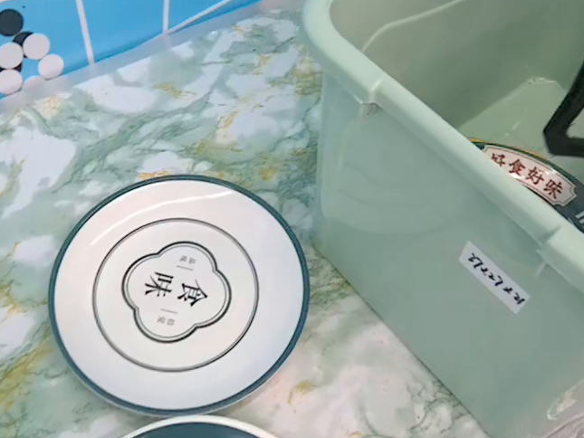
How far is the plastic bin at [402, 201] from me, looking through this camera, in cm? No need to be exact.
34 centimeters.
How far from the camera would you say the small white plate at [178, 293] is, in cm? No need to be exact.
44 centimeters.
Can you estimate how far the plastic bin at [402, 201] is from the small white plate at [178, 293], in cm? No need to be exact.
18 centimeters.
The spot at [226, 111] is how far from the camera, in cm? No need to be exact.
55 centimeters.
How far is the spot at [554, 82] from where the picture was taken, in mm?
602 millimeters.
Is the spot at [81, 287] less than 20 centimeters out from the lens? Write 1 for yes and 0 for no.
0
